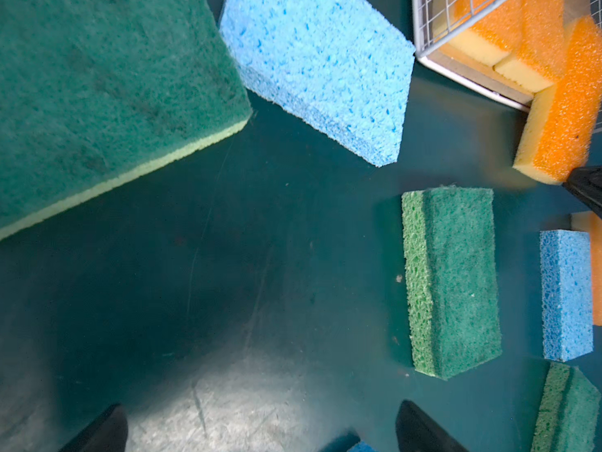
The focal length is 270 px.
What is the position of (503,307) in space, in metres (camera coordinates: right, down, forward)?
(0.171, 0.066, 0.261)

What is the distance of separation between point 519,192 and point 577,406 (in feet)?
0.64

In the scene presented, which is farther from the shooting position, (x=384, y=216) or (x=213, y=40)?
(x=384, y=216)

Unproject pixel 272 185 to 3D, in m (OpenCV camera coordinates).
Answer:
(-0.016, -0.019, 0.144)

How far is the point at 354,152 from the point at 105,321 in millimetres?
152

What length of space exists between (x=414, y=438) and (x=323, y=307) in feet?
0.26

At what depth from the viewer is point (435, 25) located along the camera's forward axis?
0.20 meters

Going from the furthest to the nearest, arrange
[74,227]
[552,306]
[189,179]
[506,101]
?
[552,306]
[506,101]
[189,179]
[74,227]

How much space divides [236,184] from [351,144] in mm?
73

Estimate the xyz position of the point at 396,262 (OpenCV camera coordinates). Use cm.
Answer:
(6.1, 2.3, 19.1)

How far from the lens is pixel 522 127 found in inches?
11.47

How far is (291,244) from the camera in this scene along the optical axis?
14.8cm

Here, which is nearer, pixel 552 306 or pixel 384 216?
pixel 384 216

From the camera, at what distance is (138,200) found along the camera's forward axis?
0.11 m

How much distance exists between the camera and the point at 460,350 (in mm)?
190

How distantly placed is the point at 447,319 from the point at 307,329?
9.4 centimetres

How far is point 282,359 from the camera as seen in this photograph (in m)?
0.14

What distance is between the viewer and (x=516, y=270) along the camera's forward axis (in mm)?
275

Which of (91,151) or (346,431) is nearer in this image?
(91,151)

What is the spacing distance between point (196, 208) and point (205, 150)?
0.085 ft

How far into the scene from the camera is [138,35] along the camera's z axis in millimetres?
96

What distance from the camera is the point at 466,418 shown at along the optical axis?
22.5cm

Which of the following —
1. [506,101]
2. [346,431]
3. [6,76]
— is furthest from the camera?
[506,101]
